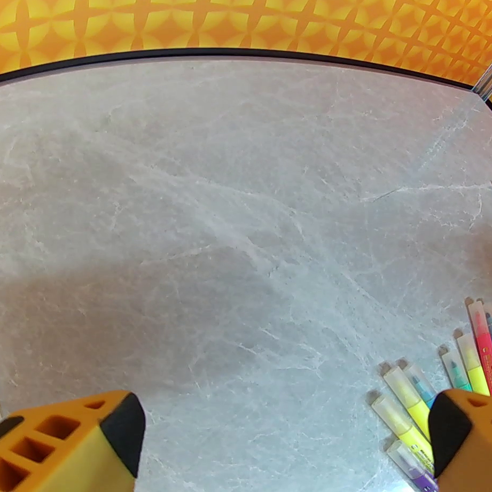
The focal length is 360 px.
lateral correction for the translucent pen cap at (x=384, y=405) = Right: 8.9 cm
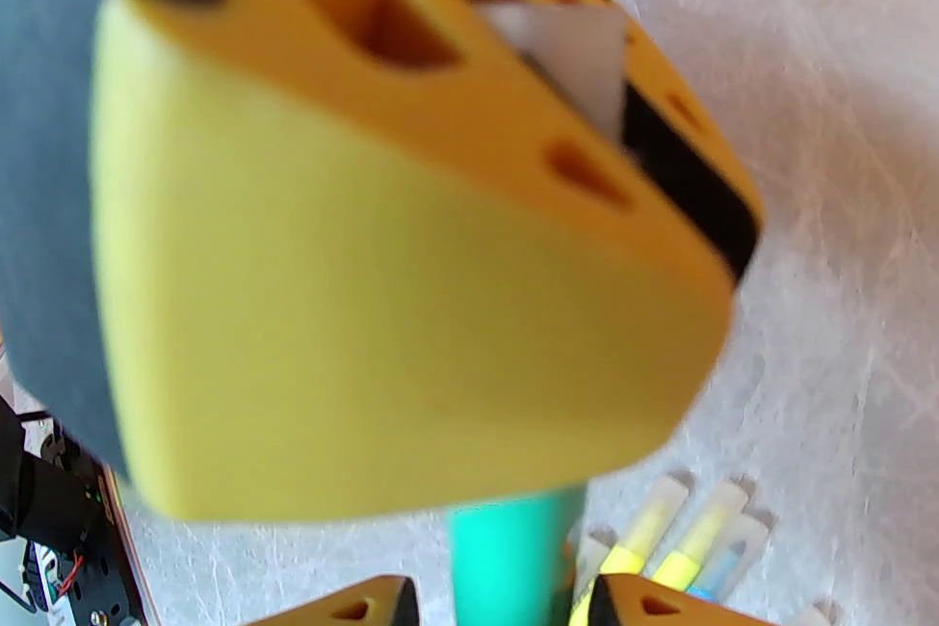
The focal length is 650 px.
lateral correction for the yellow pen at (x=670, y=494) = Right: 7.5 cm
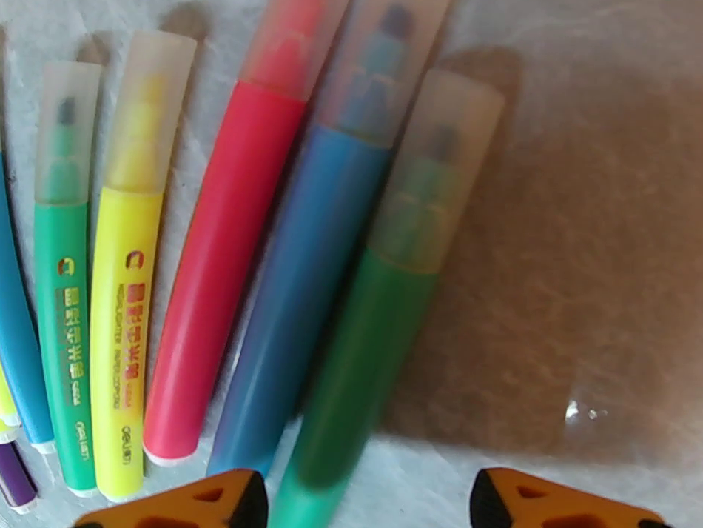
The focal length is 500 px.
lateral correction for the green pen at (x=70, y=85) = Left: 7.4 cm
